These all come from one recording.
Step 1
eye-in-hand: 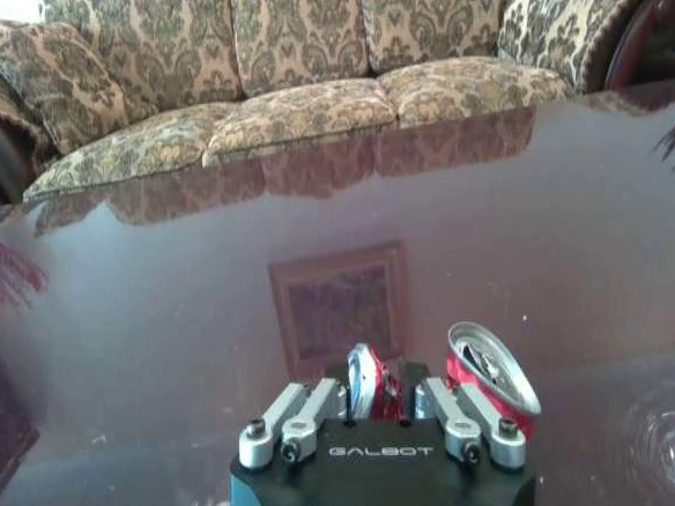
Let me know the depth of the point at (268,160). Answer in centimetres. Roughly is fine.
Around 70 cm.
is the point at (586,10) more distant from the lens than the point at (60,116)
No.
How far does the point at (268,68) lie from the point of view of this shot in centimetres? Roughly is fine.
Around 154 cm.
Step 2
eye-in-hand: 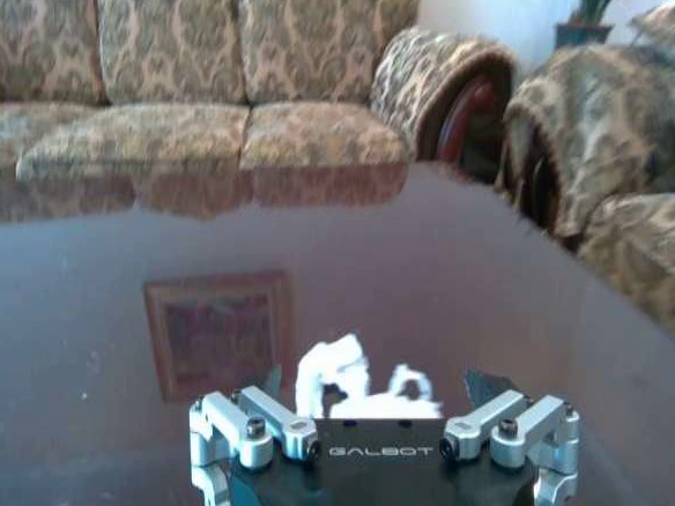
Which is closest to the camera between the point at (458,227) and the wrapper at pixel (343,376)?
The wrapper at pixel (343,376).
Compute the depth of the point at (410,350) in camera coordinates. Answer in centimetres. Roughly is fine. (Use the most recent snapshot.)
Around 35 cm.
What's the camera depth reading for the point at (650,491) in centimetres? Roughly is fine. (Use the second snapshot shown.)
Around 24 cm.
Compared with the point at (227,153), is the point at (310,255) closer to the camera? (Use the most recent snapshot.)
Yes.
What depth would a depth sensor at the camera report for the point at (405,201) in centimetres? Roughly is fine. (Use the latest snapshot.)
Around 64 cm.
